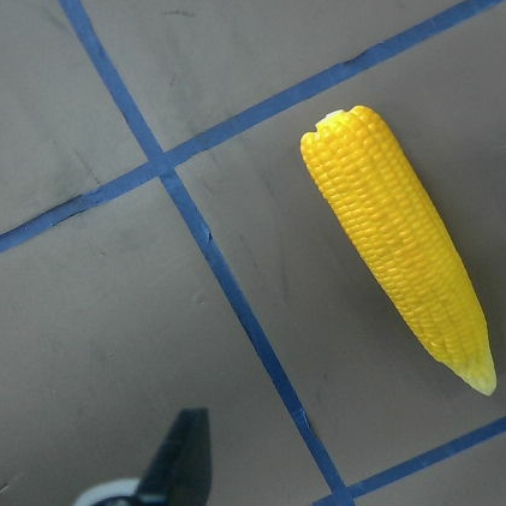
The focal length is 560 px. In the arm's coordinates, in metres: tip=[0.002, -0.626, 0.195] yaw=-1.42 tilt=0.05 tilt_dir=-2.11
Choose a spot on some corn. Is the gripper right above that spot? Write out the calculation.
Corn: at (358, 166)
Going straight down, the gripper lands at: (339, 270)
Gap right in the image ≈ 0.008 m
Gap up in the image ≈ 0.067 m
Image right, in the arm's axes = (cos(yaw), sin(yaw)) = (cos(-1.42), sin(-1.42)) = (0.150, -0.989)
Image up, in the arm's axes = (-sin(yaw), cos(yaw)) = (0.989, 0.150)
Move = gap right * image right + gap up * image up = 0.008 * (0.150, -0.989) + 0.067 * (0.989, 0.150) = (0.067, 0.002) m
Target = tip + move = (0.002, -0.626) + (0.067, 0.002) = (0.069, -0.624) m
Distance to move = sqrt(0.067^2 + 0.002^2) = 0.067 m
Lined up (within 0.02 m)? 0.067 >= 0.02, so no
